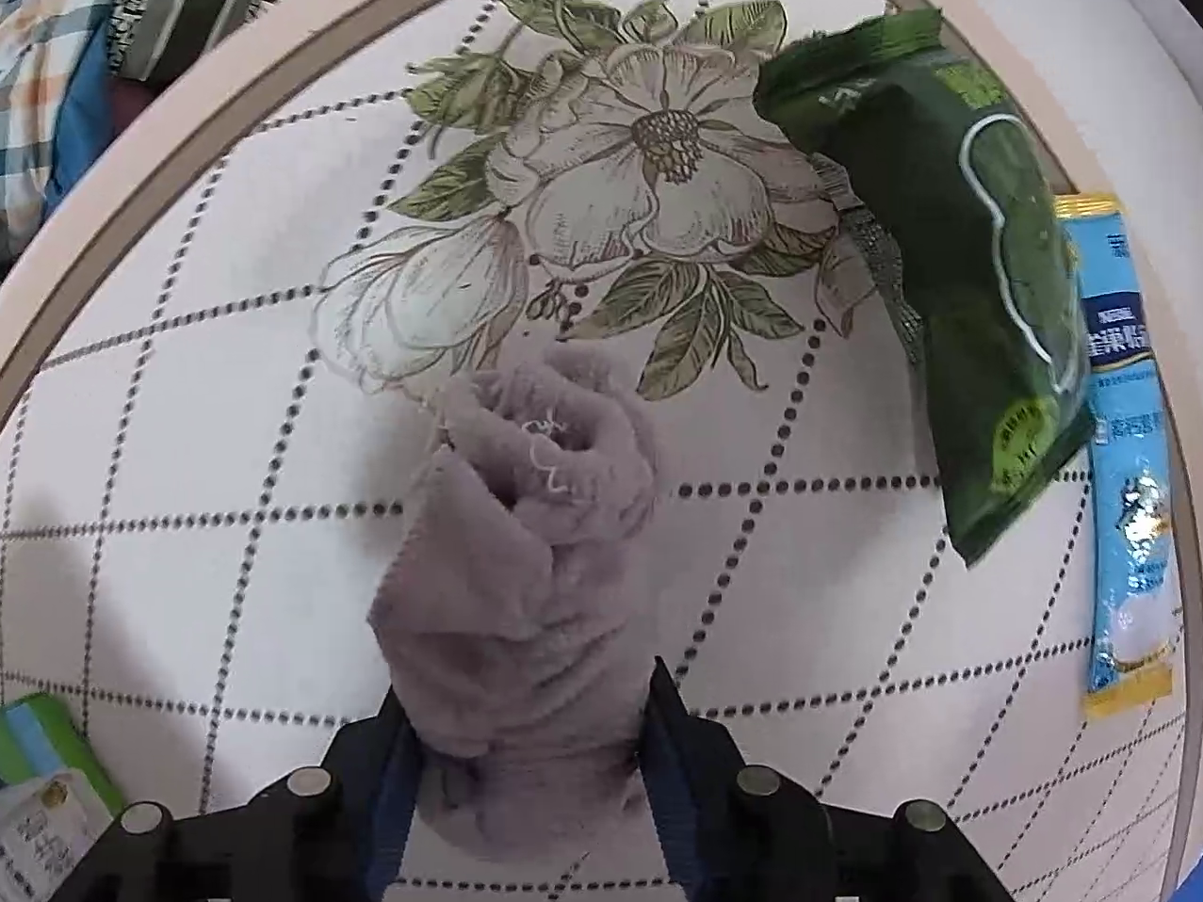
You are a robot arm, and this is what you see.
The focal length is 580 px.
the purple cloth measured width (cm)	4.5
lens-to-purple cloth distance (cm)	8.1
